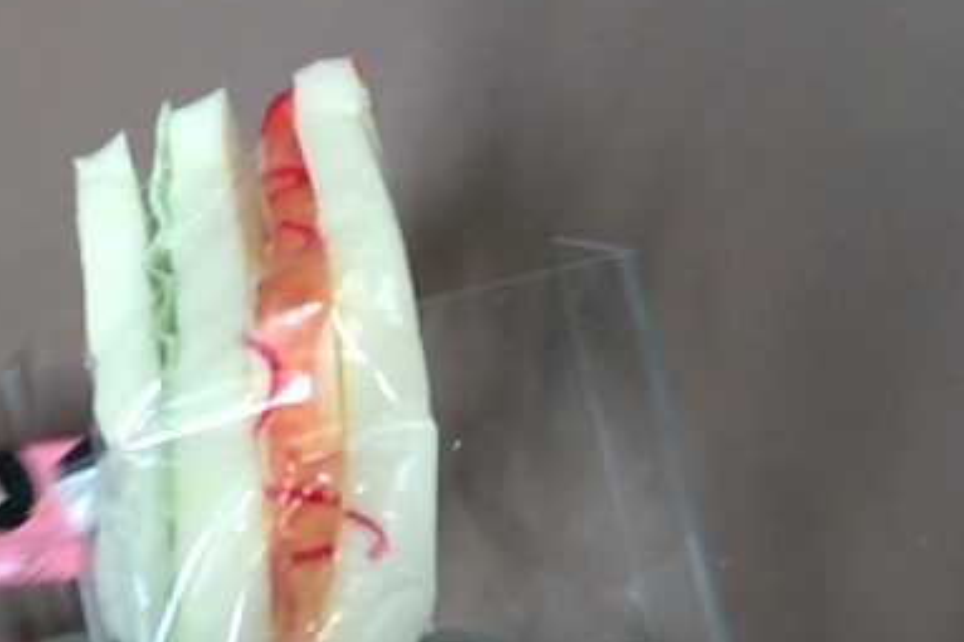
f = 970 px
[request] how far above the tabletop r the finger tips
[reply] approx. 243 mm
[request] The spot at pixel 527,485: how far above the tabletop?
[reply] approx. 0 mm
